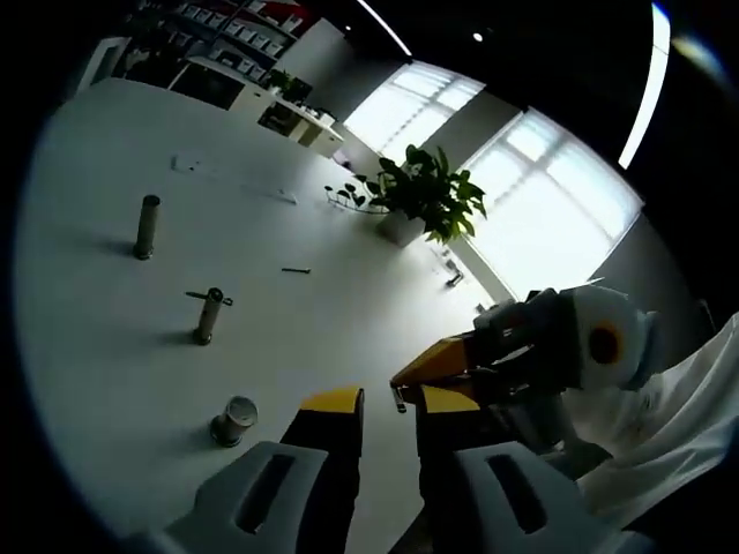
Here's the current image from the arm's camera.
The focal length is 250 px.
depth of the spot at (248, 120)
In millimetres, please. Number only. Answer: 706
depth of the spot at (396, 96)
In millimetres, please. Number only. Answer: 3207
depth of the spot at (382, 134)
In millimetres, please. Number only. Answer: 3257
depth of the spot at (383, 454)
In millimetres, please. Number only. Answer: 224
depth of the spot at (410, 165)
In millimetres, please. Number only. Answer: 796
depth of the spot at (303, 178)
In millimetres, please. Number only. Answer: 653
